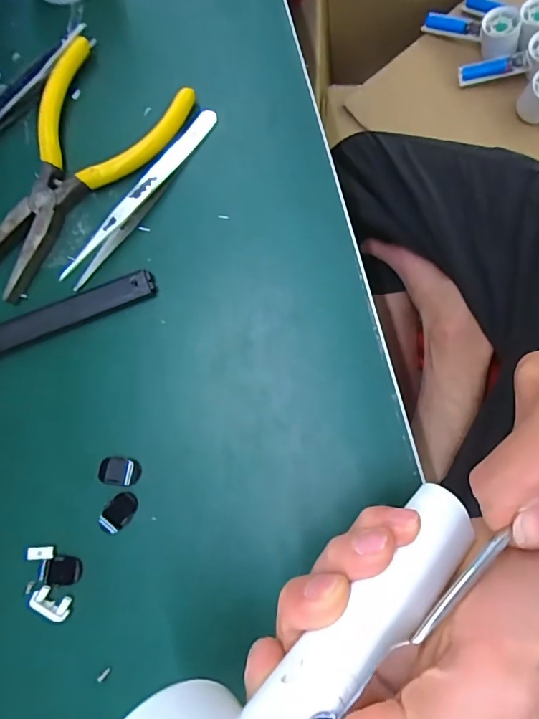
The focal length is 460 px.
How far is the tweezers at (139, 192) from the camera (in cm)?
25.1
